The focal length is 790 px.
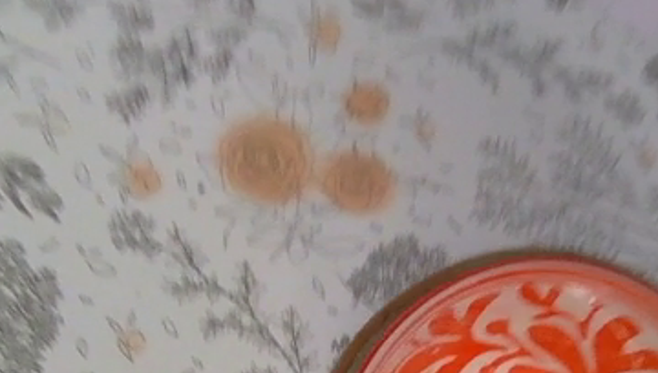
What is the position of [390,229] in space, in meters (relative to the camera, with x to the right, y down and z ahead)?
(0.027, 0.019, 0.346)

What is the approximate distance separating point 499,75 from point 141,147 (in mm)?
171

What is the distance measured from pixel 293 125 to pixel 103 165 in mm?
81

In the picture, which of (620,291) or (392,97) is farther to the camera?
(392,97)

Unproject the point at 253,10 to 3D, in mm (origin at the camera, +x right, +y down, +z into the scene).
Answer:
(-33, -77, 366)

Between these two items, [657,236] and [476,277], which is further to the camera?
[657,236]

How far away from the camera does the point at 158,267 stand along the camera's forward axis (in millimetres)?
320

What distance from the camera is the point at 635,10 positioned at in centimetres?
39.8

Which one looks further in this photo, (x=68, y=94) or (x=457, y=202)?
(x=457, y=202)

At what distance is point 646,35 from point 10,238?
318 millimetres

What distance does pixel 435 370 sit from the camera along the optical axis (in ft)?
0.685

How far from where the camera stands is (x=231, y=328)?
318mm

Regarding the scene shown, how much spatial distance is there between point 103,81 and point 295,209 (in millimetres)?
95

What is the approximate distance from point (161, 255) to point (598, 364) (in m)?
0.182

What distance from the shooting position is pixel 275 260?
331 millimetres

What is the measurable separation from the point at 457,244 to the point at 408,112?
0.065 meters

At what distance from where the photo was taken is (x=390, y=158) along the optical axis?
0.357 metres

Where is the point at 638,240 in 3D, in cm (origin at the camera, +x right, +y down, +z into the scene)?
(15.1, 2.6, 37.1)

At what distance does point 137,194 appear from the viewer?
1.075 feet

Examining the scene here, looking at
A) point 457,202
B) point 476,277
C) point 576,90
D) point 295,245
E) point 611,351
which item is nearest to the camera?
point 476,277

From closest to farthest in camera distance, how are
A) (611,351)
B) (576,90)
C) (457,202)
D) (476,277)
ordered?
(476,277) → (611,351) → (457,202) → (576,90)

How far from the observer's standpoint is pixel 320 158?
35.0 centimetres

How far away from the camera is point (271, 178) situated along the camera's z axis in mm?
342
